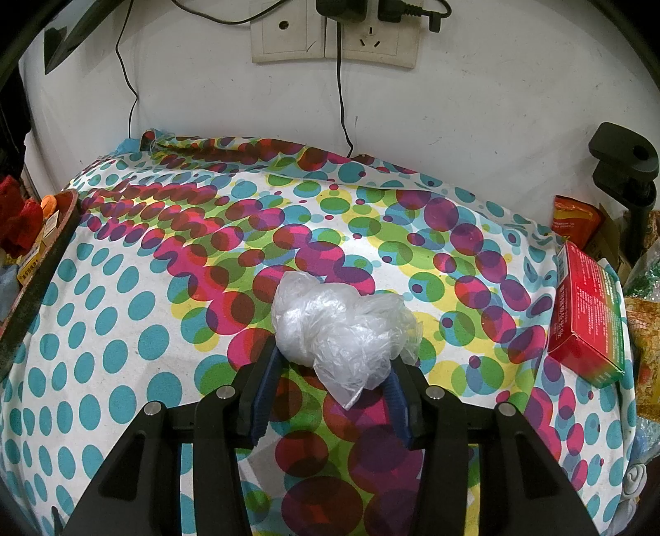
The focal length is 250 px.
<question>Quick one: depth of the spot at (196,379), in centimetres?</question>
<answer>11.4</answer>
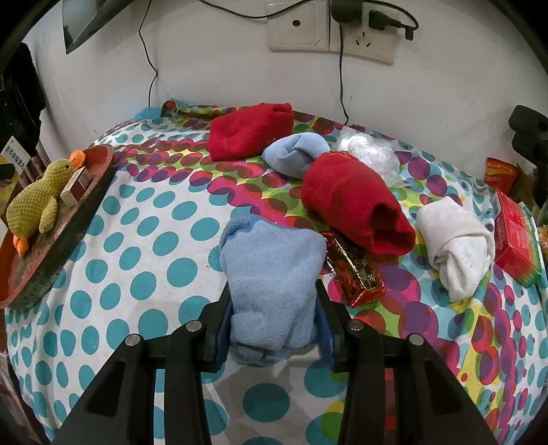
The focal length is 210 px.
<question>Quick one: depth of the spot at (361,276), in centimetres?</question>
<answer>11.1</answer>
